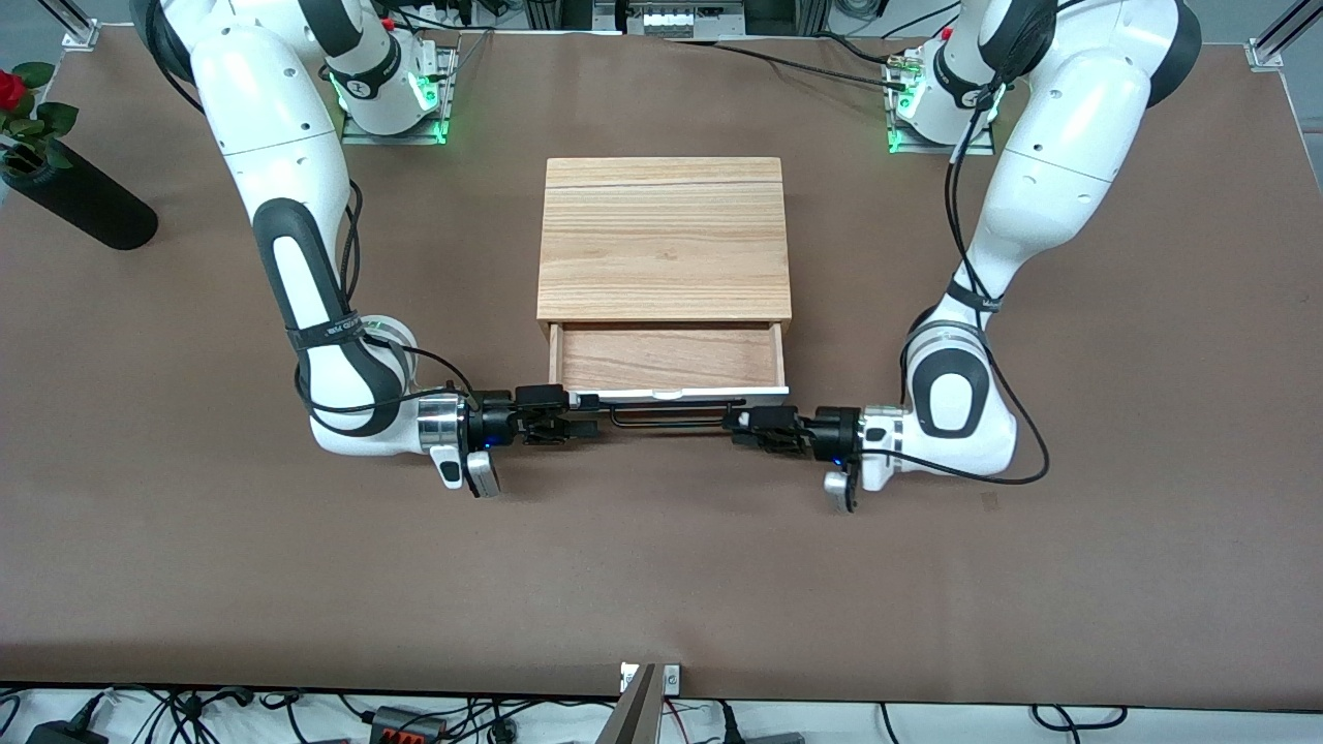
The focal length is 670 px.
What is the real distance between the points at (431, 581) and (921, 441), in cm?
72.5
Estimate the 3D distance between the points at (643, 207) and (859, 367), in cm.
44.9
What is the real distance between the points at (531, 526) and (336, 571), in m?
0.30
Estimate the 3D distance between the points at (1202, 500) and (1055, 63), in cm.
77.0
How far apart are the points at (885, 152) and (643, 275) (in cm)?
61.1
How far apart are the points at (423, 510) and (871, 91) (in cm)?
110.9
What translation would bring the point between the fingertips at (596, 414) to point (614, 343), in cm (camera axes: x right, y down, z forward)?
1.8, -10.0, 8.6
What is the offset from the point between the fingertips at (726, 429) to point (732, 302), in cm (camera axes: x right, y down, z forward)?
0.7, -17.6, -2.0
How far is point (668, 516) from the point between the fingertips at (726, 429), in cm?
19.2
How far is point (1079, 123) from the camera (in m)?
0.64
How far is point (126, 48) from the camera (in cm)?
134.0
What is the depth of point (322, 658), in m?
0.97
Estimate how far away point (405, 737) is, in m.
0.92
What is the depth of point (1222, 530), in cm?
102.9
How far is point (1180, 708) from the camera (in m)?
0.96
